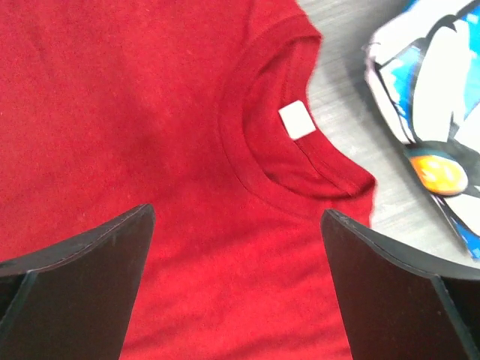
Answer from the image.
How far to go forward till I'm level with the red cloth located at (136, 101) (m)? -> 0.120
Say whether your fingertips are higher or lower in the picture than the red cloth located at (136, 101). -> lower
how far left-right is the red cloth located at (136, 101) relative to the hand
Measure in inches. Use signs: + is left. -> 3.3
